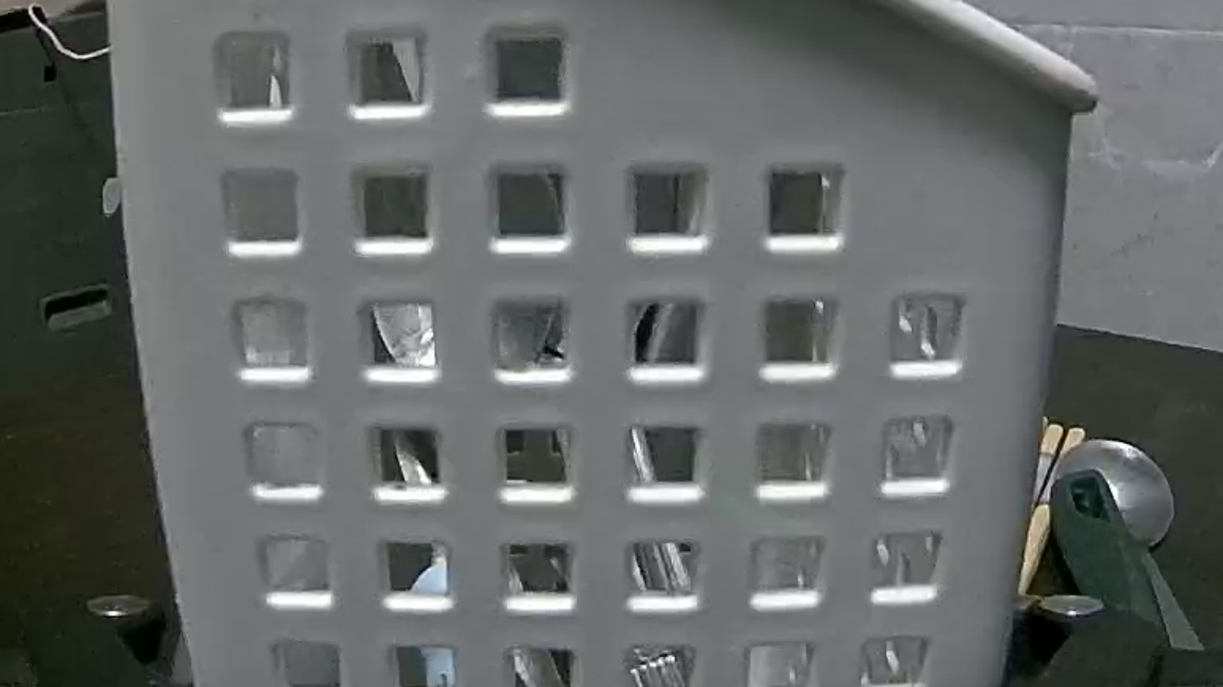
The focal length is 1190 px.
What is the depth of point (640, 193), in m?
0.090
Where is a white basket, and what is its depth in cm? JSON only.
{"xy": [465, 73], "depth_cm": 8.6}
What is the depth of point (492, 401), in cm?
9.2
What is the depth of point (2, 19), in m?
1.009
